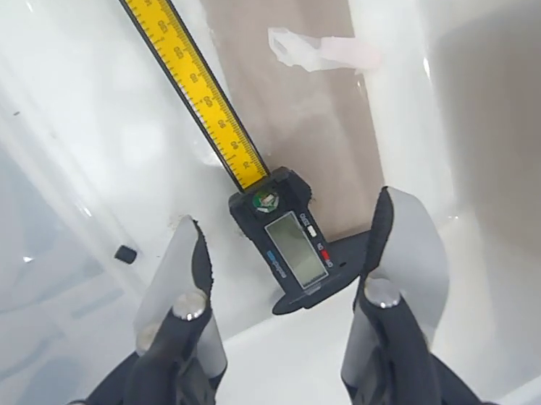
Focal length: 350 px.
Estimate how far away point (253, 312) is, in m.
0.19
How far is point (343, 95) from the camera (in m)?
0.15
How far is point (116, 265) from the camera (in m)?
0.16
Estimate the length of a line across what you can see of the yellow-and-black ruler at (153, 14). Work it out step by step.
Actual size ~ 1.5 cm
Opposite edges: (135, 25), (172, 3)
Size in the image = sqrt((172 - 135)**2 + (25 - 3)**2) = 43 px
